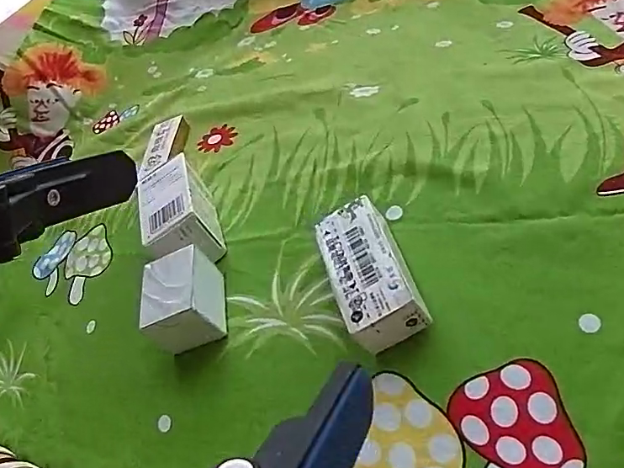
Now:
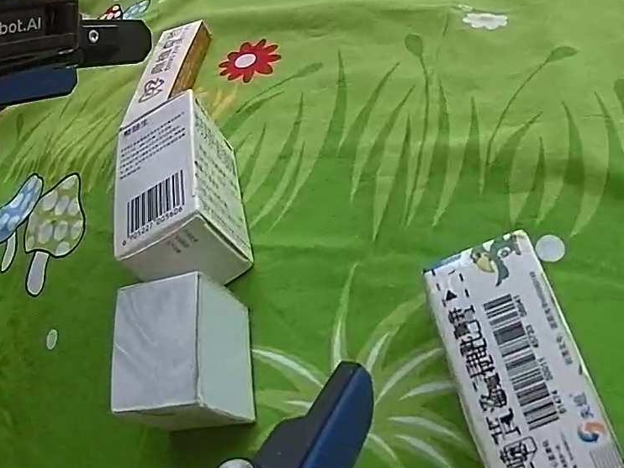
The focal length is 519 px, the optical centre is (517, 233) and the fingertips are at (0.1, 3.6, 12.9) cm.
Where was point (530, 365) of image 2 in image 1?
[365, 257]
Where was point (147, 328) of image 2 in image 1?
[163, 278]
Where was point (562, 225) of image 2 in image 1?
[401, 199]
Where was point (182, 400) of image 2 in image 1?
[183, 308]
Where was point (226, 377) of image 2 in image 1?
[210, 302]
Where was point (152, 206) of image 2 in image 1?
[164, 216]
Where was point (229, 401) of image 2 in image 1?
[211, 315]
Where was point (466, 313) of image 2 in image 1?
[334, 239]
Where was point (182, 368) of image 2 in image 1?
[184, 292]
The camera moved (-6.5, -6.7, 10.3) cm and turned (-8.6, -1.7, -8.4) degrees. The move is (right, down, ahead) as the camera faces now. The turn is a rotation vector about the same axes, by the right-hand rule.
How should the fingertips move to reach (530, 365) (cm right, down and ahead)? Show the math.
In image 1: (365, 257)
Lens distortion: small
Corrected for the turn = (365, 257) rotated by (8.6, 1.7, 8.4) degrees = (384, 158)
Shift in y = 158 - 365 = -207 px
Pixels from centre = 158 - 233 = -75 px
Depth = (focal length · move down - pixels from centre · move ahead) / shift = (519 · (-6.7) - (-75) · 10.3) / (-207) = (-3477.3 - (-772.5)) / (-207) = -2704.8 / (-207) = 13.1 cm
Right of the camera = (x - centre x) · depth / focal length = (530 - 517) · 13.1 / 519 = 0.3 cm
Down from the camera = (y - centre y) · depth / focal length = (365 - 233) · 13.1 / 519 = 3.3 cm
Offset = (right, down, depth) - fingertips = (0.3, 3.3, 13.1) - (0.1, 3.6, 12.9) = (0.2, -0.3, 0.2) cm
Between the fingers? yes
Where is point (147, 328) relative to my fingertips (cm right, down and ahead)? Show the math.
In image 1: (163, 278)
Lens distortion: too large to triangulate
Estimated depth ≈ 12.9 cm
Right of the camera ≈ -11.5 cm
Down from the camera ≈ 3.0 cm
Offset = (right, down, depth) - fingertips = (-11.5, 3.0, 12.9) - (0.1, 3.6, 12.9) = (-11.6, -0.6, 0.0) cm
Between the fingers? no
